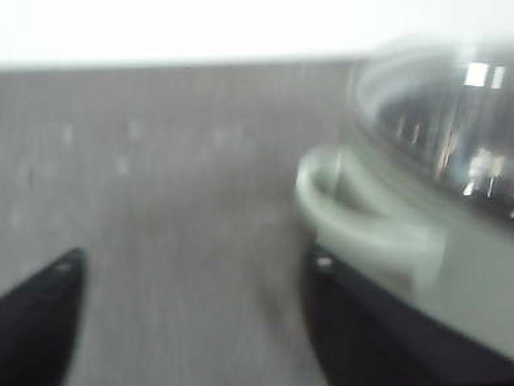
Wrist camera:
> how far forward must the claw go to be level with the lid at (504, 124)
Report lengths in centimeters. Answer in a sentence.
Ignoring sideways offset, the lid at (504, 124) is ahead of the fingertips along the tool axis by 25.2cm.
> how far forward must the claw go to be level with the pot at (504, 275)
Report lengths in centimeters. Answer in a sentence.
Ignoring sideways offset, the pot at (504, 275) is ahead of the fingertips along the tool axis by 7.0cm.
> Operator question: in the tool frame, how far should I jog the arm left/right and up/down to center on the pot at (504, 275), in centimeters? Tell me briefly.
Move 11.0cm right and 4.7cm down.
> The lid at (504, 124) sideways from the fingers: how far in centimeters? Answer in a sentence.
Lining my fingers up with the lid at (504, 124) takes a sideways move of 19.7cm right.
